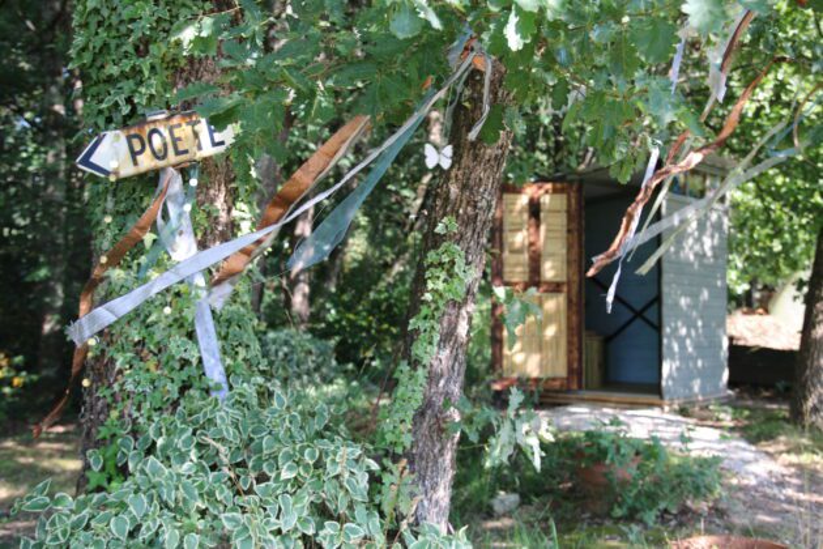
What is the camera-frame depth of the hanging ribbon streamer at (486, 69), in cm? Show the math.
Edge pixels: (480, 52), (474, 140)
True span across the line of sight ≈ 30.7 cm
Span in the image = √((480 − 474)² + (140 − 52)²) = 88 px
Focal length ≈ 740 px
Distance = focal length × true span ÷ span in the image = 740 × 30.7 ÷ 88 = 258.2 cm
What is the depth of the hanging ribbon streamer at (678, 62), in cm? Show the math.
Edge pixels: (687, 22), (670, 89)
True span across the line of sight ≈ 22.0 cm
Span in the image = √((687 − 670)² + (89 − 22)²) = 69 px
Distance = focal length × true span ÷ span in the image = 740 × 22.0 ÷ 69 = 235.9 cm
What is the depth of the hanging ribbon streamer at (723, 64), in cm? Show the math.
Edge pixels: (744, 9), (702, 120)
True span across the line of sight ≈ 37.5 cm
Span in the image = √((744 − 702)² + (120 − 9)²) = 119 px
Distance = focal length × true span ÷ span in the image = 740 × 37.5 ÷ 119 = 233.2 cm
